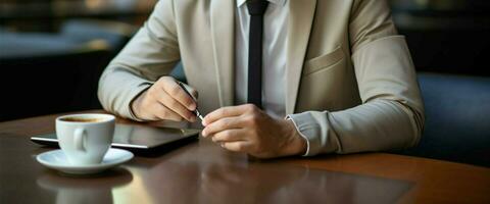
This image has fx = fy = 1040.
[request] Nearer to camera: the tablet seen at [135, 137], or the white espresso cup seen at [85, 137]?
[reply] The white espresso cup.
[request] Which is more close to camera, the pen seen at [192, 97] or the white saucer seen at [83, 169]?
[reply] The white saucer.
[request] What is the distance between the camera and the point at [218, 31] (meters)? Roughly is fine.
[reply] Approximately 2.0 metres.
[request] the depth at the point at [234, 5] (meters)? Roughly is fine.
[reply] Approximately 2.0 metres.
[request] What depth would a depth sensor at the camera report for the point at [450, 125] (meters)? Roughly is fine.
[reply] Approximately 2.2 metres.
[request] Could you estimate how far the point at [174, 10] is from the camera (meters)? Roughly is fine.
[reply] Approximately 2.1 metres.
